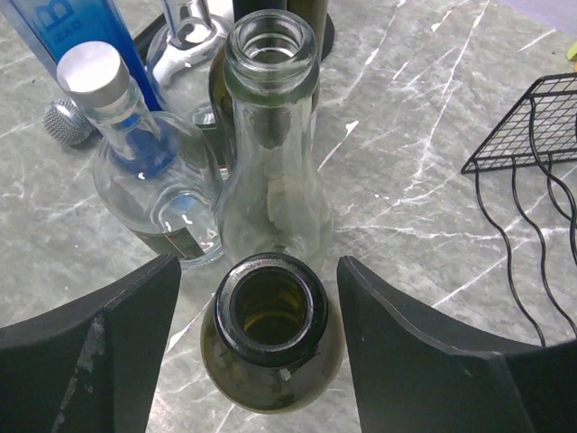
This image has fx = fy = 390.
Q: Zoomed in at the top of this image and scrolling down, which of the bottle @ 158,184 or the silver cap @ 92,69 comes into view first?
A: the silver cap
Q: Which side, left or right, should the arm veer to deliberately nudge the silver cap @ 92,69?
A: left
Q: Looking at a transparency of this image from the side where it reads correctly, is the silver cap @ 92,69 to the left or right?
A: left
